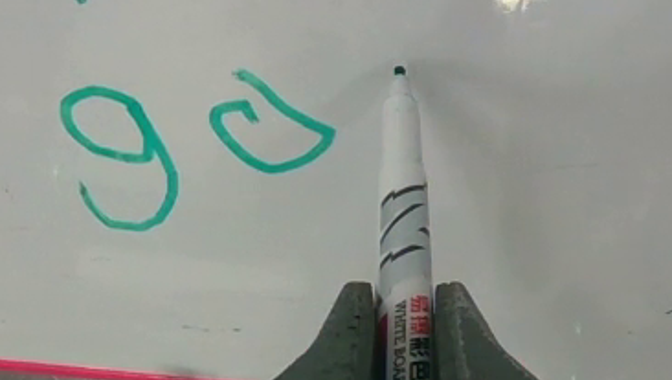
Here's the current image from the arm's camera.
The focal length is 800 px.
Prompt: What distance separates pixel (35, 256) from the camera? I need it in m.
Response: 0.257 m

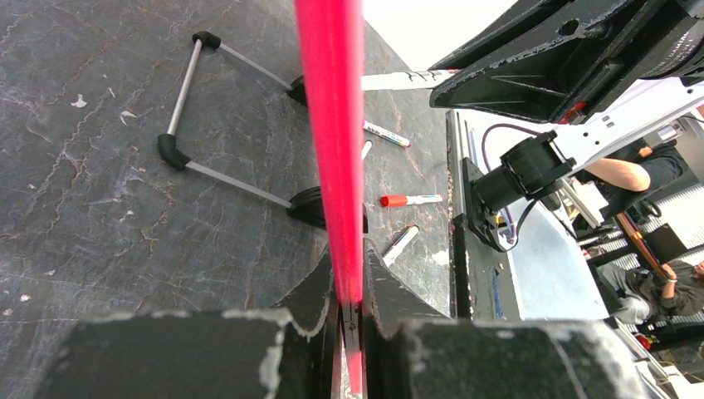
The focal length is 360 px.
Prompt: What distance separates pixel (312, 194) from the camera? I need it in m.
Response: 0.301 m

